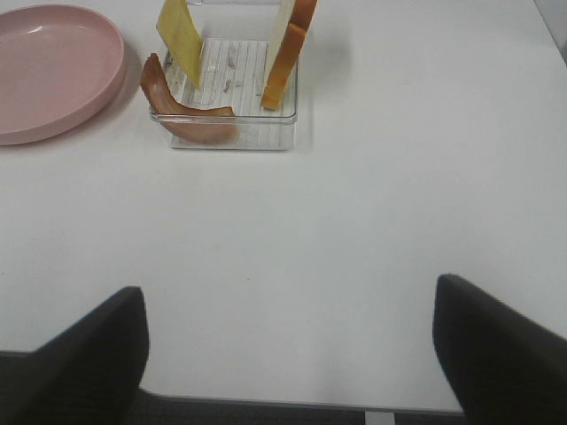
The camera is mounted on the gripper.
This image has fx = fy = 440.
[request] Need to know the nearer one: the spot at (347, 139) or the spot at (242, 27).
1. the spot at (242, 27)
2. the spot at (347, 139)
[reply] 2. the spot at (347, 139)
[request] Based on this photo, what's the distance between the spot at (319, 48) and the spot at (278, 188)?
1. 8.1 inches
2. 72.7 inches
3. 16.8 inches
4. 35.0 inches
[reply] 1. 8.1 inches
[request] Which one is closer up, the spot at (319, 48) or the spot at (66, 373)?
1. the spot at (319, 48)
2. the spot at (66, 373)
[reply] 2. the spot at (66, 373)
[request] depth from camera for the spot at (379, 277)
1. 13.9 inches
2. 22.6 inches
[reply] 1. 13.9 inches
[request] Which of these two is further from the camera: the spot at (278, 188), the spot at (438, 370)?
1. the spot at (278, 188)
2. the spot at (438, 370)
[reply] 1. the spot at (278, 188)
